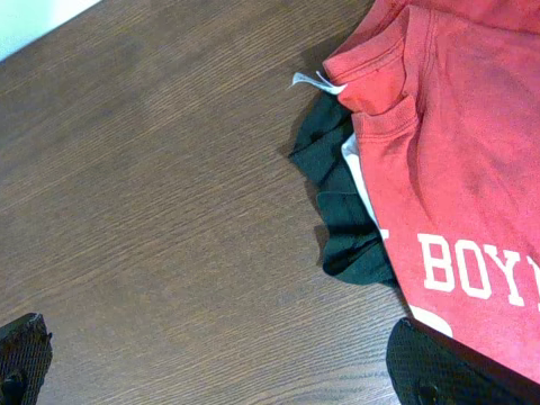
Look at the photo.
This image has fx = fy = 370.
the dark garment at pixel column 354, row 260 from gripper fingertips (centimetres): 22.1
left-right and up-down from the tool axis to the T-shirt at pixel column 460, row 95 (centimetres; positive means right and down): 17.8, -3.2
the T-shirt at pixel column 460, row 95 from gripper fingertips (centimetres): 27.5
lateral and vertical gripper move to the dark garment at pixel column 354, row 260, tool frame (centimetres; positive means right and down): 10.6, 9.0
